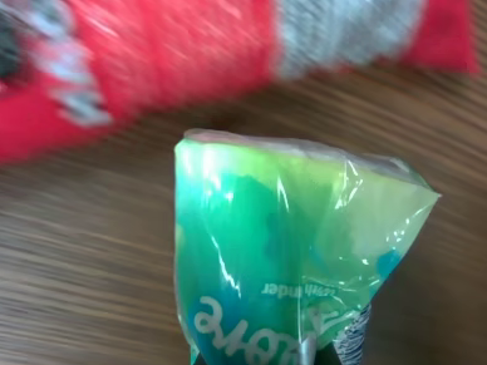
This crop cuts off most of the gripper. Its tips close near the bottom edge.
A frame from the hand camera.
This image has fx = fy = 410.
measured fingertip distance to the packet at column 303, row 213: 3.9 centimetres
